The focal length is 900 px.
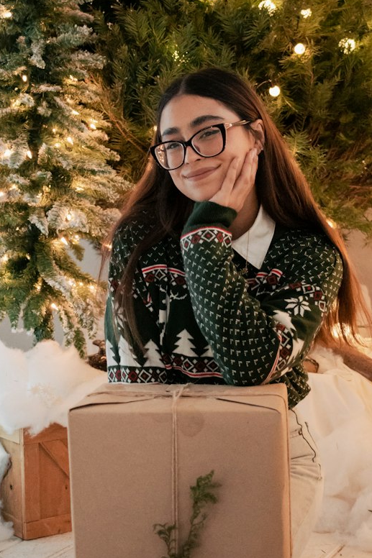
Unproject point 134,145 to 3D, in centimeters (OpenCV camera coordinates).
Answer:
(-16, -43, 287)

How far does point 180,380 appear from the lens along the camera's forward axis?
1.84m

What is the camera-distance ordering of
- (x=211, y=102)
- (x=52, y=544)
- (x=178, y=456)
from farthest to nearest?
(x=52, y=544)
(x=211, y=102)
(x=178, y=456)

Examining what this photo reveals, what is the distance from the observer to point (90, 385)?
8.60 feet

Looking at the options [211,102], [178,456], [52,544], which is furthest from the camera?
[52,544]

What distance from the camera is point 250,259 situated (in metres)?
1.84

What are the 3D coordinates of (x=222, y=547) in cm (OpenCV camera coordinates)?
(6, 44, 147)

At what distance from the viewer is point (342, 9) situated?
2.83m

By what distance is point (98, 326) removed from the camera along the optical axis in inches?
108

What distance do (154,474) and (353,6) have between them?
1904mm

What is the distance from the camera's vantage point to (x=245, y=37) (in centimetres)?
271

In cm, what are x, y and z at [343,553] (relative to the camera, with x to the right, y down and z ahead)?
(43, 74, 242)

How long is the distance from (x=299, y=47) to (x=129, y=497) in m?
1.70

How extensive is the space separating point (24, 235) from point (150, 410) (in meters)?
1.30

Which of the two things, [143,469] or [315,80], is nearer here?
[143,469]

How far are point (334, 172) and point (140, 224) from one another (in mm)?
1317

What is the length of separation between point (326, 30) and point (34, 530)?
5.79ft

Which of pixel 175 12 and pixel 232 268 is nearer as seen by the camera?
pixel 232 268

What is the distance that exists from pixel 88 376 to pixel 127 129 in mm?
779

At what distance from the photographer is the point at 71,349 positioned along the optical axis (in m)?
2.65

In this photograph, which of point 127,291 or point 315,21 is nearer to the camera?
point 127,291

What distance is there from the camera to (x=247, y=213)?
1.93 metres

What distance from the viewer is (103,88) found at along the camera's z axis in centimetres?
279
